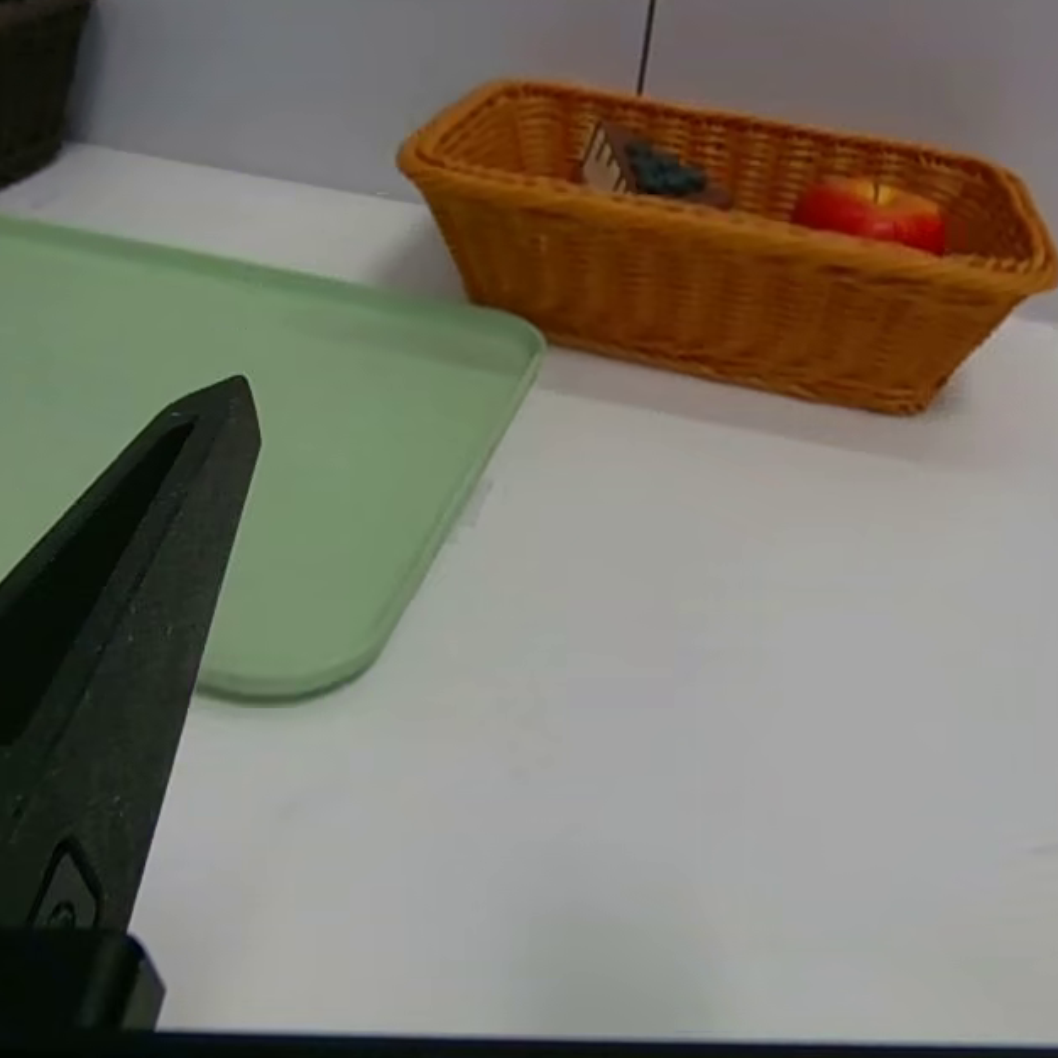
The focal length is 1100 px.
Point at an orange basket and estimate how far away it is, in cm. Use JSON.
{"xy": [736, 283], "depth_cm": 47.6}
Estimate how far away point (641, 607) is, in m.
0.366
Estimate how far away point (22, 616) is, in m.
0.089
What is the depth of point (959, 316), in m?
0.459
